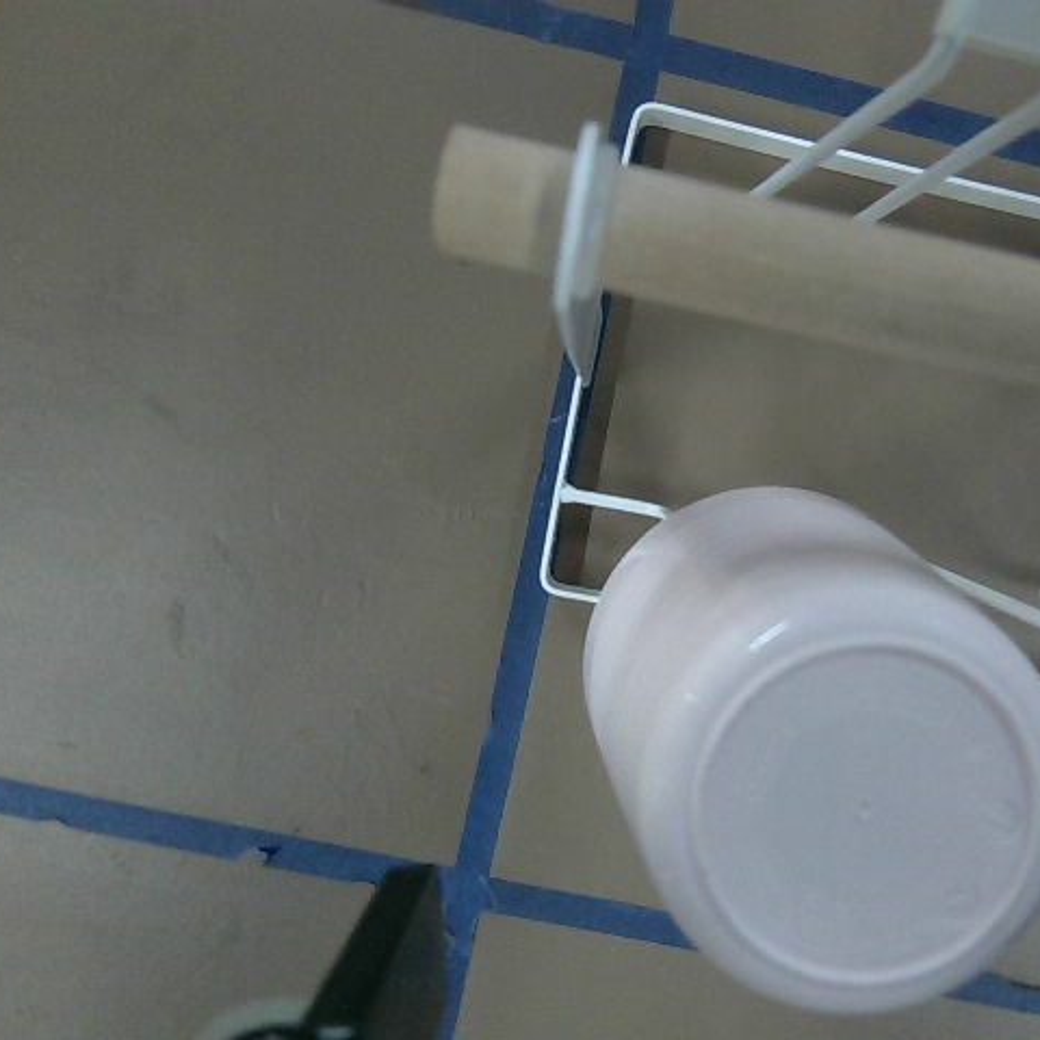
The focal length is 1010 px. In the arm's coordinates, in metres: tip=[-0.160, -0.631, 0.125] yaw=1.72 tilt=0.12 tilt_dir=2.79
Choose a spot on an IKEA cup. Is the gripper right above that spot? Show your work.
IKEA cup: at (837, 837)
Where the gripper would land: (741, 882)
Gap right in the image ≈ 0.008 m
Gap up in the image ≈ 0.017 m
Image right, in the arm's axes = (cos(yaw), sin(yaw)) = (cos(1.72), sin(1.72)) = (-0.149, 0.989)
Image up, in the arm's axes = (-sin(yaw), cos(yaw)) = (-0.989, -0.149)
Move = gap right · image right + gap up · image up = 0.008 · (-0.149, 0.989) + 0.017 · (-0.989, -0.149) = (-0.018, 0.005) m
Goal = tip + move = (-0.160, -0.631) + (-0.018, 0.005) = (-0.178, -0.626) m
Length of the move = √((-0.018)² + 0.005²) = 0.019 m
Lined up (within 0.02 m)? 0.019 < 0.02, so yes
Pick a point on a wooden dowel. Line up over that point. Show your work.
Wooden dowel: at (880, 269)
Where the gripper would land: (741, 882)
Gap right in the image ≈ 0.010 m
Gap up in the image ≈ 0.084 m
Image right, in the arm's axes = (cos(yaw), sin(yaw)) = (cos(1.72), sin(1.72)) = (-0.149, 0.989)
Image up, in the arm's axes = (-sin(yaw), cos(yaw)) = (-0.989, -0.149)
Move = gap right · image right + gap up · image up = 0.010 · (-0.149, 0.989) + 0.084 · (-0.989, -0.149) = (-0.085, -0.003) m
Goal = tip + move = (-0.160, -0.631) + (-0.085, -0.003) = (-0.245, -0.634) m
Length of the move = √((-0.085)² + (-0.003)²) = 0.085 m
Lined up already (within 0.02 m)? 0.085 ≥ 0.02, so no
